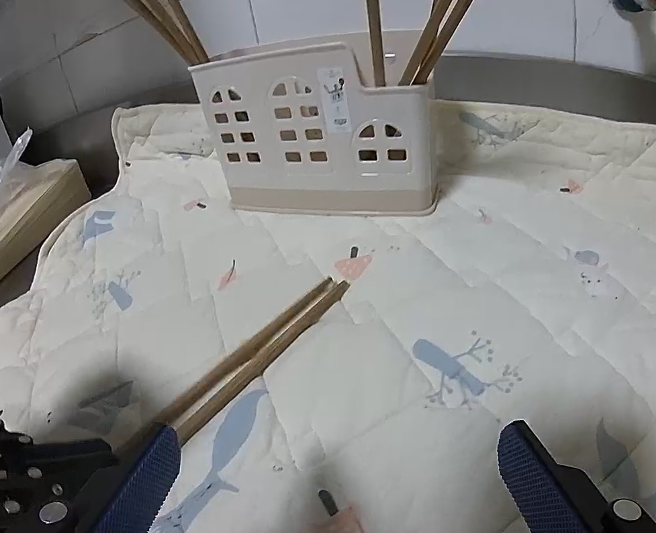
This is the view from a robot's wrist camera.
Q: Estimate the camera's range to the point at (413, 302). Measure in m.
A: Approximately 0.247 meters.
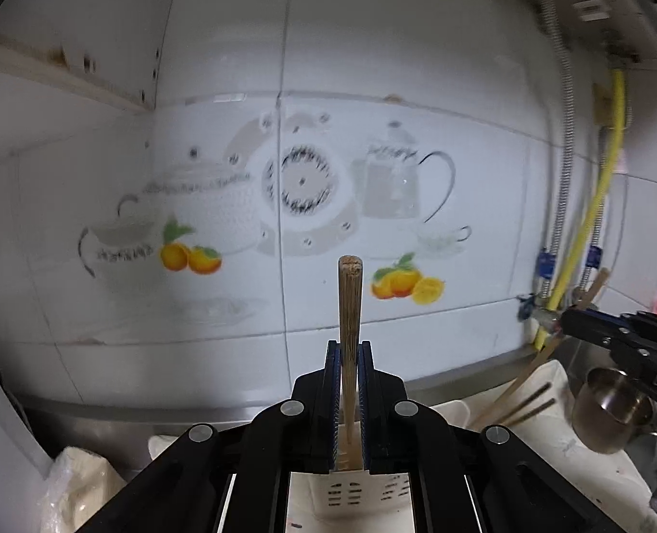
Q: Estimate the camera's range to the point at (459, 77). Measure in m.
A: Approximately 0.271 meters.
